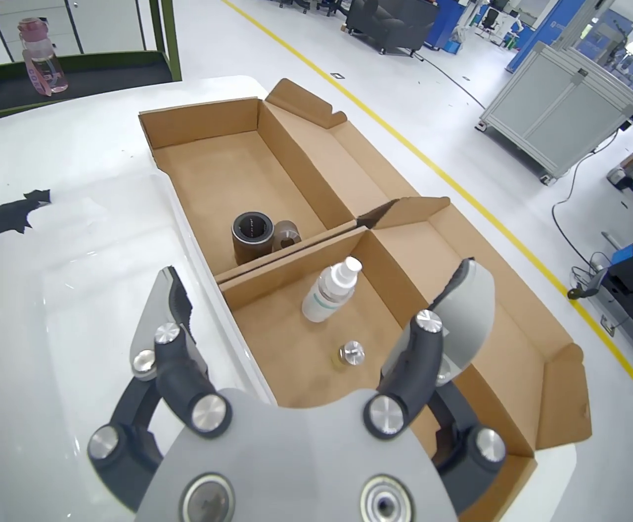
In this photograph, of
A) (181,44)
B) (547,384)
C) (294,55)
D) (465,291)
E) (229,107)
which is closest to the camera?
(465,291)

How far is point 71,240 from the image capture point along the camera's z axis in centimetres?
27.6

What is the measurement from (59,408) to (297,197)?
0.40 m

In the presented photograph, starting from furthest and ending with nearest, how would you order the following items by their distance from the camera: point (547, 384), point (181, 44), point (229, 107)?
1. point (181, 44)
2. point (229, 107)
3. point (547, 384)

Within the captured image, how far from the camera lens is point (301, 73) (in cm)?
206.9

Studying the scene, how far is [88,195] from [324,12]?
4.78m

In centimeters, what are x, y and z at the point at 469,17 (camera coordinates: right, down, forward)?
(264.9, -376.8, 340.5)

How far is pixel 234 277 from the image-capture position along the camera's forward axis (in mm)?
261

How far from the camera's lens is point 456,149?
76.29 inches

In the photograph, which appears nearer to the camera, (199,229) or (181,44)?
(199,229)

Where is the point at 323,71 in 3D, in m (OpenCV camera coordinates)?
(0.163, -1.699, 2.187)

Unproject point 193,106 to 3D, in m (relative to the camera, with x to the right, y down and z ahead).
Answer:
(-0.191, -0.242, 0.390)

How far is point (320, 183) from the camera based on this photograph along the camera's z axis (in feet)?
1.22

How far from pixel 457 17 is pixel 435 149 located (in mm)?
3002

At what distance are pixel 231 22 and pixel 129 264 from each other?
10.789ft

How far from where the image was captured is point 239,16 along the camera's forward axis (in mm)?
2567

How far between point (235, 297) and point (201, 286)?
0.07 metres

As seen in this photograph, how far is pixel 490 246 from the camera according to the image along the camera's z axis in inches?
16.34

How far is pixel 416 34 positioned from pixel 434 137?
1950 mm

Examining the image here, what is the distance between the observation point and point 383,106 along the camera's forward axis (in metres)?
2.06

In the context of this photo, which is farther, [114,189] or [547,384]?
[547,384]

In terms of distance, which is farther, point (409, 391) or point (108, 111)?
point (108, 111)

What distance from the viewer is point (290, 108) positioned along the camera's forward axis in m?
0.48
